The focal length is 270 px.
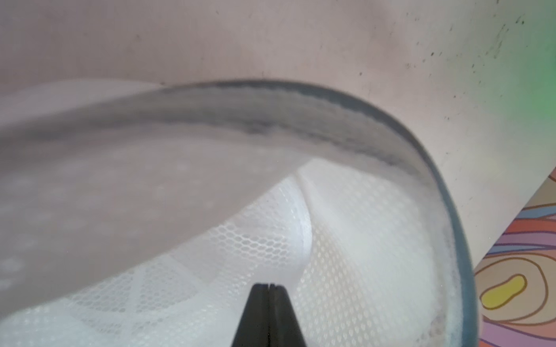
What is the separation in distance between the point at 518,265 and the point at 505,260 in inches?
0.81

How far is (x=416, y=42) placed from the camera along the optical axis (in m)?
0.158

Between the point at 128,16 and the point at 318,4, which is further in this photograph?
the point at 318,4

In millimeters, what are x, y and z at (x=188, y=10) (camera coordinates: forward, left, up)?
(91, 33, 56)

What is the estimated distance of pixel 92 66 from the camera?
86 mm

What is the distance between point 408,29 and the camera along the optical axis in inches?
5.87

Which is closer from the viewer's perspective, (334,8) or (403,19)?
(334,8)

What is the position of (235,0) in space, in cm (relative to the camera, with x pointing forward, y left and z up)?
(9.7, 1.6, 6.3)

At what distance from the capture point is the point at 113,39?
0.085 m

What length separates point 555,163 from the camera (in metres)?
0.457

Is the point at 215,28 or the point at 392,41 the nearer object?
the point at 215,28

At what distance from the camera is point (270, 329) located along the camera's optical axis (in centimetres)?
7.6

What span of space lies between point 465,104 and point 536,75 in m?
0.110

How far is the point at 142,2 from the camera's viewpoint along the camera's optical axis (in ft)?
0.274

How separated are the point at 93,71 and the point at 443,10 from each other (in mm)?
187

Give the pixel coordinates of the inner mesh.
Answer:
(214, 245)

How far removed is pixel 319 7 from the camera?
0.380 feet

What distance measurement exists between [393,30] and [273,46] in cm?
7.6
